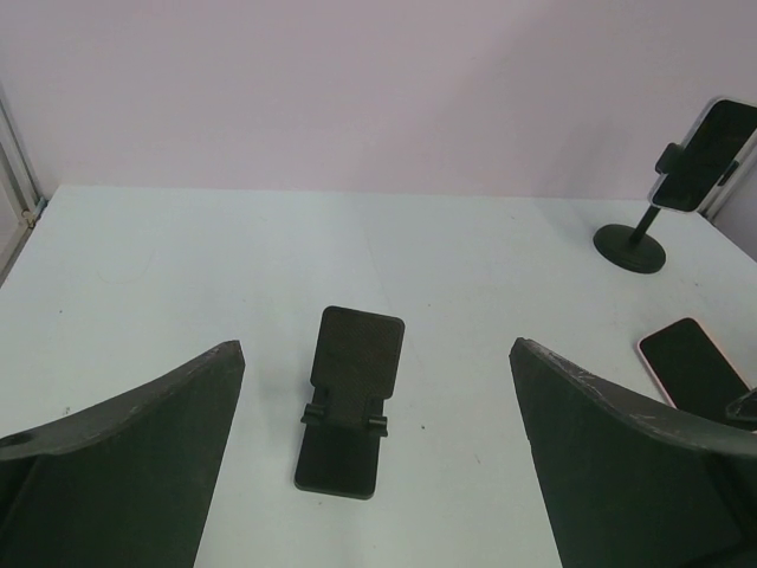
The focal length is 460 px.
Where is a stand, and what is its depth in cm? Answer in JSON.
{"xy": [358, 346], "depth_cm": 38.3}
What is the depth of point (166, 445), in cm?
9.8
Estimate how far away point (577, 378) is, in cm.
10.8
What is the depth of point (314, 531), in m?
0.370
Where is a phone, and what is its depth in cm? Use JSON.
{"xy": [716, 147], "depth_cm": 57.9}
